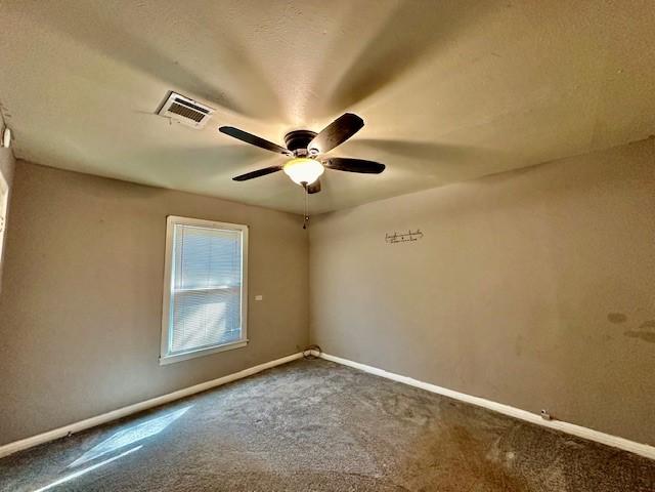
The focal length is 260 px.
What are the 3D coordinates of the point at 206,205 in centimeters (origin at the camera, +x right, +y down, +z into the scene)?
(-161, -54, 350)

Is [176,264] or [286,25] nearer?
[286,25]

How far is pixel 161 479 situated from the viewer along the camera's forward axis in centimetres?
184

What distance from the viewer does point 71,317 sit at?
8.18 ft

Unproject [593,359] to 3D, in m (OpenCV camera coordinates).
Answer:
(2.27, 0.97, 2.26)

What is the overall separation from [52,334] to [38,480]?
1.10m

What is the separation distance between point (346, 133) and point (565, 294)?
250 cm

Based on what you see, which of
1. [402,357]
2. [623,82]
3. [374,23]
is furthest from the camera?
[402,357]

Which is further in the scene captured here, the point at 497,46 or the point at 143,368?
the point at 143,368

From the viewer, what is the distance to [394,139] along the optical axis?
2064 millimetres

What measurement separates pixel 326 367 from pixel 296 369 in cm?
45

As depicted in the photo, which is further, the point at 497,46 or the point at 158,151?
the point at 158,151

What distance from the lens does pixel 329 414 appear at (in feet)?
8.70

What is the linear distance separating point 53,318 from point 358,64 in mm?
3261

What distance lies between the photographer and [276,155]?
233 centimetres

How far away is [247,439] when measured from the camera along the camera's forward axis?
2283mm

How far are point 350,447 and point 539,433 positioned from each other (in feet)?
5.50

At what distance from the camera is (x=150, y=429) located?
243 centimetres

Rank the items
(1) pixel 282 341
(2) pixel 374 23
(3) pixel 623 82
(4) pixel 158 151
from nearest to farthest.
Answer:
(2) pixel 374 23, (3) pixel 623 82, (4) pixel 158 151, (1) pixel 282 341

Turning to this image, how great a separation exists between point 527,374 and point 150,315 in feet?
13.0

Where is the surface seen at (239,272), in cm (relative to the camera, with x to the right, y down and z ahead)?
(-125, 37, 377)

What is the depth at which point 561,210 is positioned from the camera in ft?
8.05

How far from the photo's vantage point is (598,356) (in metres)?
2.24
